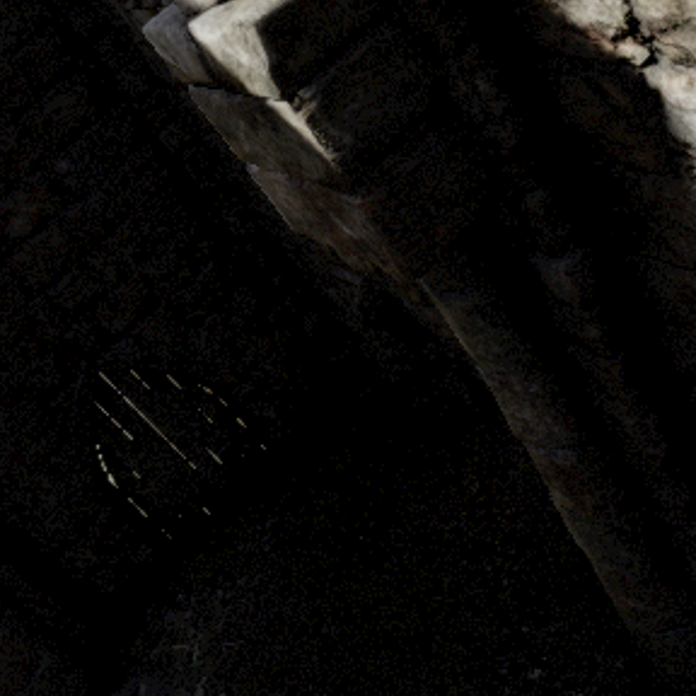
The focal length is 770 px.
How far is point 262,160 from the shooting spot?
3217mm

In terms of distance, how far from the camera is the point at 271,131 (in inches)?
111

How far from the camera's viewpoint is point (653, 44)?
7.14 ft

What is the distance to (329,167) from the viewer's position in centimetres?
269

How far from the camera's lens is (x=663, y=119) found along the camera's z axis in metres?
2.42

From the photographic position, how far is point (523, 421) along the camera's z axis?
434 cm

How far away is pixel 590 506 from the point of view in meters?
4.68

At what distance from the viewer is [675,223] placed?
9.27 ft

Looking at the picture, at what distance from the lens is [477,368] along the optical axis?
6108mm
